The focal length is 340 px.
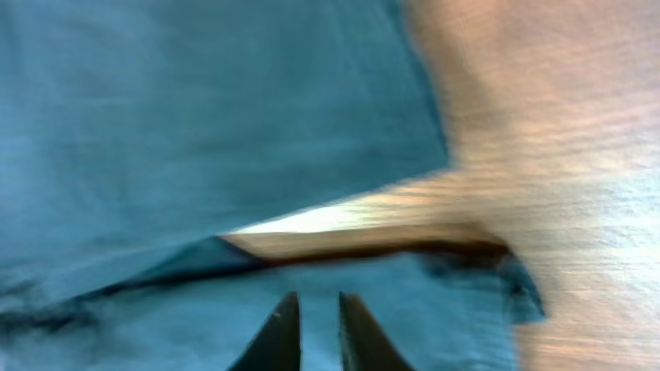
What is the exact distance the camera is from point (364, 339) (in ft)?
0.211

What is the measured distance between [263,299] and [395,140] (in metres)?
0.104

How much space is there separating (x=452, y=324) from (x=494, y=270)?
0.033 m

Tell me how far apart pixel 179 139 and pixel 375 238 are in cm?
9.2

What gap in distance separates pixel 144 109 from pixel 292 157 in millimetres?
67

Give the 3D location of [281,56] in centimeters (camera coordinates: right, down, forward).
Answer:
(-1.6, -4.4, 11.5)

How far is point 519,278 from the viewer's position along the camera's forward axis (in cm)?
12.8

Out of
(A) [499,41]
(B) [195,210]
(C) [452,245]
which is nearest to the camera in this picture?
(A) [499,41]

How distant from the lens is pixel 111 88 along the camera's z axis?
0.459 feet

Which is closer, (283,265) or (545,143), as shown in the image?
(545,143)

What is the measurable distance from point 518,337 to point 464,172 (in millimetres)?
82

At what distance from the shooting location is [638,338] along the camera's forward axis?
125mm

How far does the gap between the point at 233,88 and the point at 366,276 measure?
0.096 meters

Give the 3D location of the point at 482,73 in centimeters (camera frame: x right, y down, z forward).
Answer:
(4.7, -3.3, 10.0)

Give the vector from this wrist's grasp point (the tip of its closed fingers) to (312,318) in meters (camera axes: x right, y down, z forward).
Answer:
(-0.007, 0.031, 0.069)

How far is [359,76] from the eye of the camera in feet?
0.366

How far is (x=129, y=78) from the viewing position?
13.6 cm

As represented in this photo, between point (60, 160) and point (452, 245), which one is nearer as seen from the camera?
point (452, 245)

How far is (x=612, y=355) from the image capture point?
0.132 meters

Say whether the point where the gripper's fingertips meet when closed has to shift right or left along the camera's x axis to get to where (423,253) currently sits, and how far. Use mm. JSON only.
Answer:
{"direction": "right", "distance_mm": 39}

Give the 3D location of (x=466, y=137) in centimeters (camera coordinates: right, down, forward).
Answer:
(4.6, -1.5, 11.0)

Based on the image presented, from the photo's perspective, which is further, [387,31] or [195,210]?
[195,210]

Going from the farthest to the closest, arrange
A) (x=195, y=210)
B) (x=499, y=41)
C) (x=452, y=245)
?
1. (x=195, y=210)
2. (x=452, y=245)
3. (x=499, y=41)

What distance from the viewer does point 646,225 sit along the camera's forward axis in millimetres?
106

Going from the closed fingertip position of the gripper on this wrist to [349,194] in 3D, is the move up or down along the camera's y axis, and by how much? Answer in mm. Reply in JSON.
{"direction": "up", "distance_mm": 31}

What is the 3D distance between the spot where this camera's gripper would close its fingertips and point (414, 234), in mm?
54

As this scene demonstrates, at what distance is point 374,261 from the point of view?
0.144 metres
